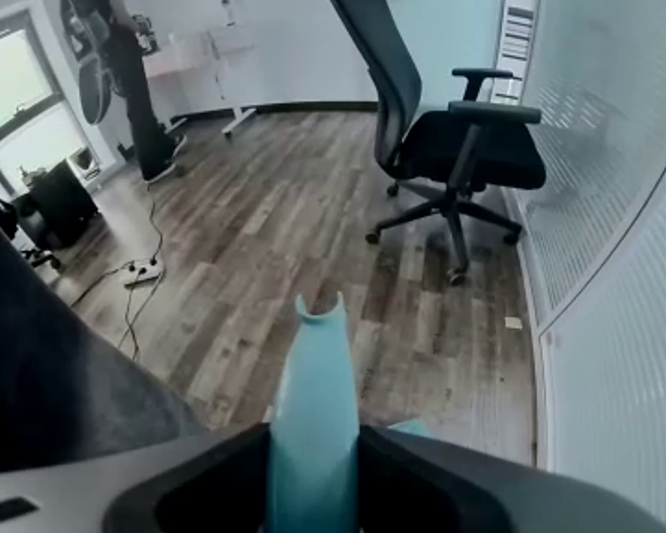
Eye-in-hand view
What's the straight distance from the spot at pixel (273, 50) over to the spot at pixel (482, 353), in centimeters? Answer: 287.2cm.
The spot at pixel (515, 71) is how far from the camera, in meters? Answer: 1.969m.
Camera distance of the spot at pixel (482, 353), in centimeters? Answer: 85.2cm.
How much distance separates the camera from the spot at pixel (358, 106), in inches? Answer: 98.7in.
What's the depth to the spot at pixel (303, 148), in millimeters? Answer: 2028mm.
